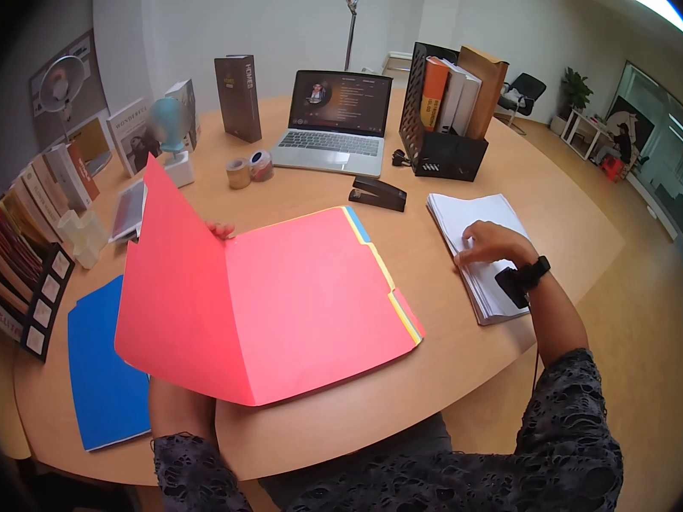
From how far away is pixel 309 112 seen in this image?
2.367ft

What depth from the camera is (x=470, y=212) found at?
1.695 ft

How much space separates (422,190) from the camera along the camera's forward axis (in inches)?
23.35

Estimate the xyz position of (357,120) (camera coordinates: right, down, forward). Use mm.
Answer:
(46, -413, 723)

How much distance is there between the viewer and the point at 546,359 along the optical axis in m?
0.276

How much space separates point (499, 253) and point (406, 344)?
197 millimetres

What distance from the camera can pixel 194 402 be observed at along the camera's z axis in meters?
0.246

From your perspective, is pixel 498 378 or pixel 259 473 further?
pixel 498 378

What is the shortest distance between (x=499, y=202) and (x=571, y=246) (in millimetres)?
257

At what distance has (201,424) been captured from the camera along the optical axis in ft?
0.777

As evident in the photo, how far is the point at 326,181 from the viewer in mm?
573

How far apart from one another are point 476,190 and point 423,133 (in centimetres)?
20.5

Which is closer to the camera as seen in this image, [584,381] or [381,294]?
[584,381]

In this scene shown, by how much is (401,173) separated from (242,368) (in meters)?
0.552

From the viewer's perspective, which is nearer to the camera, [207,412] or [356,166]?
[207,412]

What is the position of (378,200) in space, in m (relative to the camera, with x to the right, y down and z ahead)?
(0.076, -0.117, 0.535)

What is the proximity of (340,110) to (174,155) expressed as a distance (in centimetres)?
49.6

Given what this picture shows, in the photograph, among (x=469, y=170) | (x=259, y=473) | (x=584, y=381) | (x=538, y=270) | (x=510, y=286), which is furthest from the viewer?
(x=469, y=170)

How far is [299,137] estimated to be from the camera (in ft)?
2.331

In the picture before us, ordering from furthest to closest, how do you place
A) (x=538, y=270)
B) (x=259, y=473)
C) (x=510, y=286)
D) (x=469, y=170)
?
(x=469, y=170) > (x=510, y=286) > (x=538, y=270) > (x=259, y=473)

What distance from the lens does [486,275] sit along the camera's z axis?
1.370 feet

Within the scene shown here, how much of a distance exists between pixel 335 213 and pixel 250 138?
45.0 cm

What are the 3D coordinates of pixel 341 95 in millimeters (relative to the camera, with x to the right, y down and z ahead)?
(-5, -493, 699)
